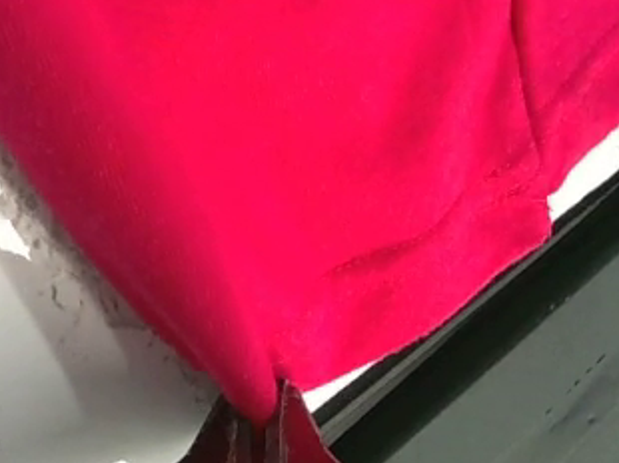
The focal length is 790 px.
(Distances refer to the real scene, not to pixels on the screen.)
Operator: Straight-line distance, the spot at x=444, y=182 to the spot at x=446, y=36? Answer in a sentence.
Robot: The vector from the spot at x=444, y=182 to the spot at x=446, y=36 has a length of 0.028 metres.
Operator: Depth to the spot at x=446, y=36, please. Answer in a sentence.
Robot: From where the picture was taken, the spot at x=446, y=36 is about 0.155 metres away.
Operator: Please report the distance between the lens and the spot at x=206, y=110. Answer in a sentence.
Robot: Relative to the camera, the spot at x=206, y=110 sits at a depth of 0.124 metres.
